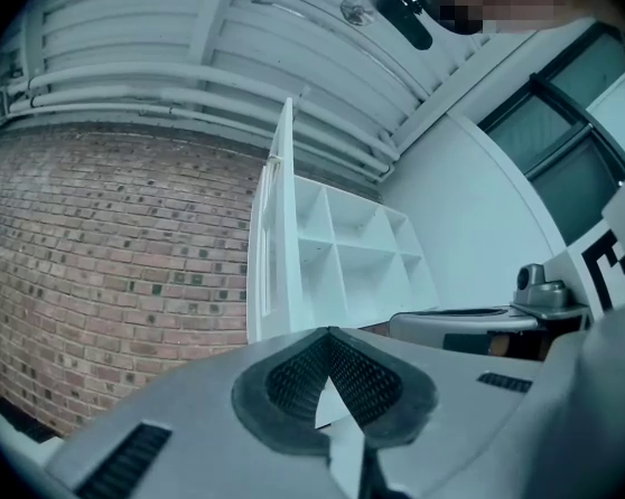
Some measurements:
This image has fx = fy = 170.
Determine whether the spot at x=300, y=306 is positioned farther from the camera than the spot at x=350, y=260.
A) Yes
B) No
B) No
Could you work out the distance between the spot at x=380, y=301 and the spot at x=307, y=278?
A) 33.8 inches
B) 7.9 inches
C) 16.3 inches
C) 16.3 inches
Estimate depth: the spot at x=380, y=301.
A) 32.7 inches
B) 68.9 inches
A) 32.7 inches
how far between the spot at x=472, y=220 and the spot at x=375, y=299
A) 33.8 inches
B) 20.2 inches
A) 33.8 inches
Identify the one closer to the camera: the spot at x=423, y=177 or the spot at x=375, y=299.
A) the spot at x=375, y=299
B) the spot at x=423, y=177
A) the spot at x=375, y=299
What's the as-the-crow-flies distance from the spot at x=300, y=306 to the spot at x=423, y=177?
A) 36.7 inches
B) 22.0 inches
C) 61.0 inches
C) 61.0 inches
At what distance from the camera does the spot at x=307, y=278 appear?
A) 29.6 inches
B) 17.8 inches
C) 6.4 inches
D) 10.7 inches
A) 29.6 inches
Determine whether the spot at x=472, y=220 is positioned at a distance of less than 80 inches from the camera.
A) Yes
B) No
A) Yes
